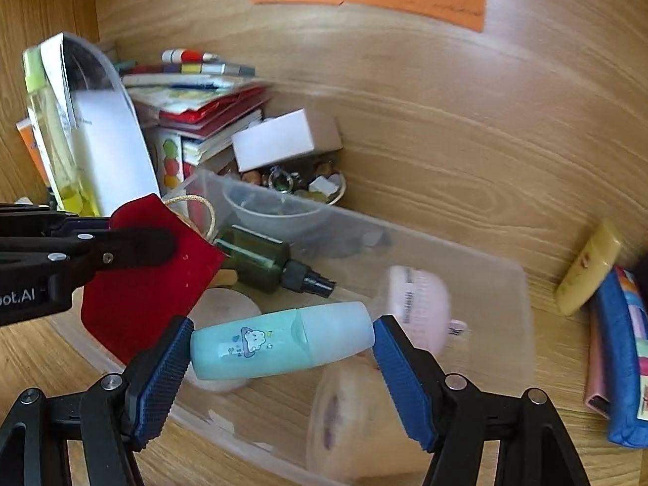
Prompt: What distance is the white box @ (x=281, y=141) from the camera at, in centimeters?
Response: Looks like 22.7 centimeters.

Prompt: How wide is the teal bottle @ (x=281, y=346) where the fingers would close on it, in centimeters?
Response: It's about 2.4 centimeters across.

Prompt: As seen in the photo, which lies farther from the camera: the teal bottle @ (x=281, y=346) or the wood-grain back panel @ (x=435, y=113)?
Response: The wood-grain back panel, it's more distant.

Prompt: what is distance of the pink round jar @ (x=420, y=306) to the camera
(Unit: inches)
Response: 5.3 inches.

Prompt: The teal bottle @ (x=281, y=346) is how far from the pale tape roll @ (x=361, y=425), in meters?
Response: roughly 0.047 meters

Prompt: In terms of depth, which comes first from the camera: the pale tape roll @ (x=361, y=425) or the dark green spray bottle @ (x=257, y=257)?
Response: Pretty sure it's the pale tape roll.

